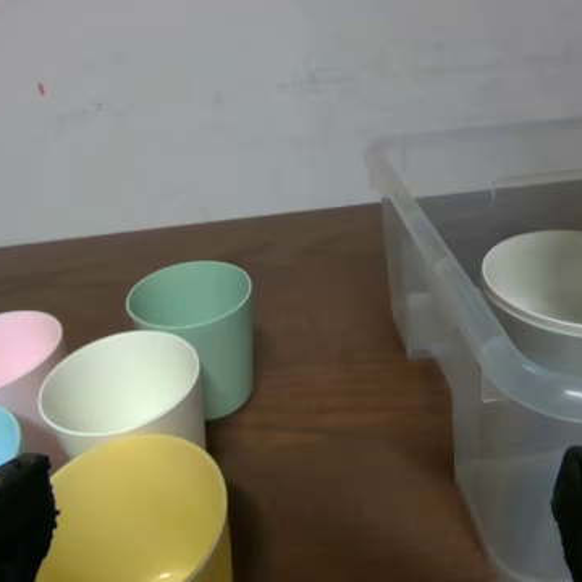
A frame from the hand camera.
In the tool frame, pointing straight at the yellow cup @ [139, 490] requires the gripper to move down.
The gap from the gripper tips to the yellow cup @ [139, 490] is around 0.155 m.
